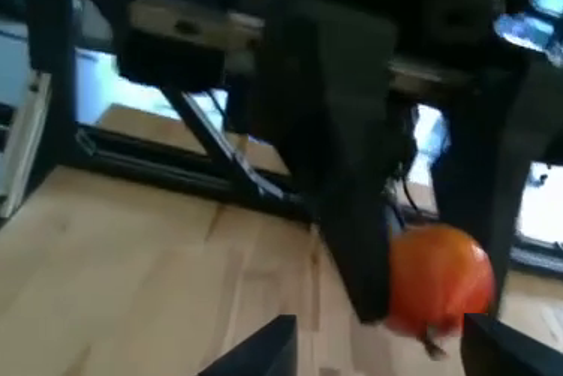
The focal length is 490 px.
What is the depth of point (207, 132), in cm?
53.8
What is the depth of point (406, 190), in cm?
69.0
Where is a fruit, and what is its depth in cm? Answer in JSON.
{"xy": [440, 268], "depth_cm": 11.7}
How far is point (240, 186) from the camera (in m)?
0.58
